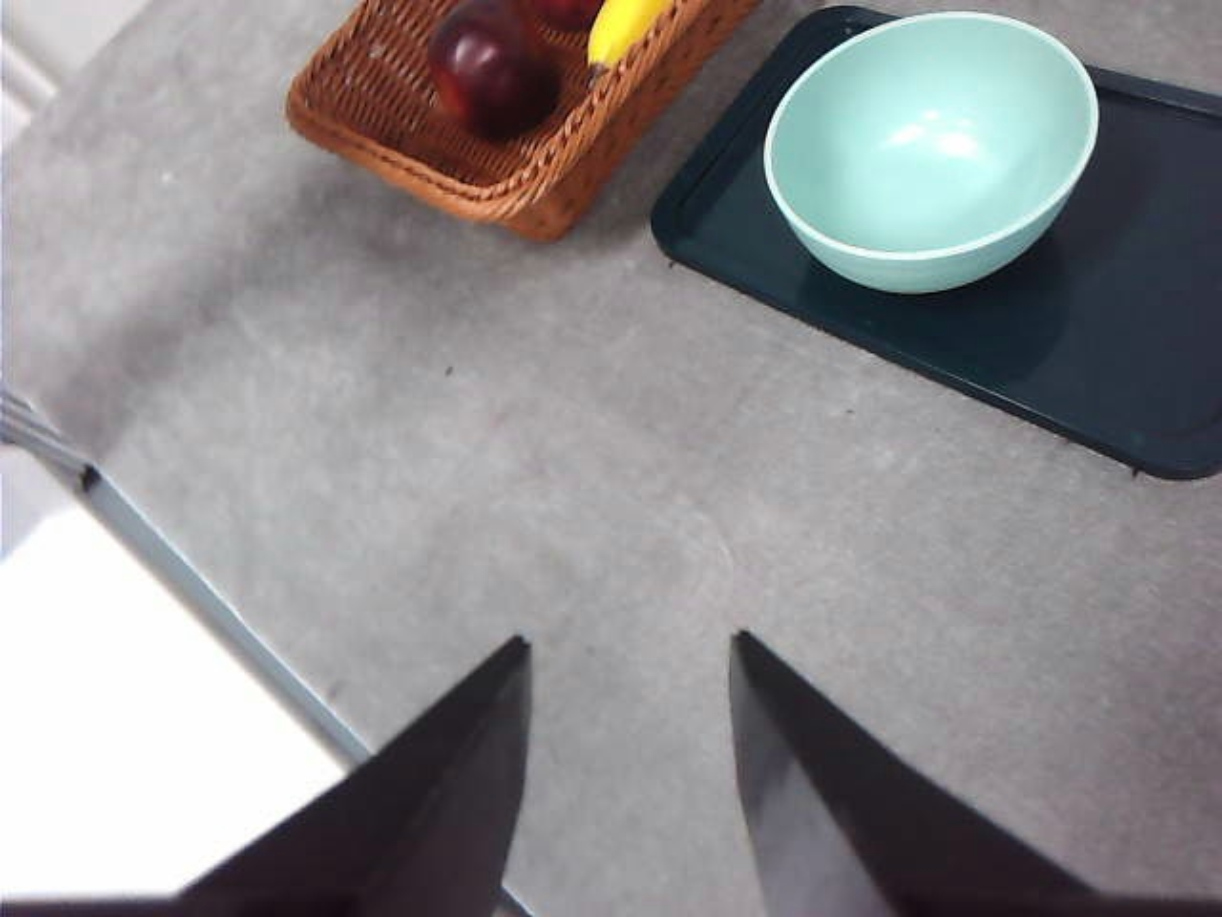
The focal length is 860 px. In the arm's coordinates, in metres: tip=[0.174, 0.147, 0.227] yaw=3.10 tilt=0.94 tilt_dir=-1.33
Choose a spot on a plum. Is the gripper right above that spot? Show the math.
Plum: pixel (489, 63)
Spot straight below the gripper: (840, 832)
Gap right in the image ≈ -0.124 m
Gap up in the image ≈ 0.353 m
Image right, in the arm's axes = (cos(yaw), sin(yaw)) = (cos(3.10), sin(3.10)) = (-0.999, 0.042)
Image up, in the arm's axes = (-sin(yaw), cos(yaw)) = (-0.042, -0.999)
Move = gap right × image right + gap up × image up = -0.124 × (-0.999, 0.042) + 0.353 × (-0.042, -0.999) = (0.109, -0.358) m
New position = tip + move = (0.174, 0.147) + (0.109, -0.358) = (0.283, -0.211) m
Length of the move = √(0.109² + (-0.358)²) = 0.374 m
Lined up (within 0.02 m)? 0.374 ≥ 0.02, so no
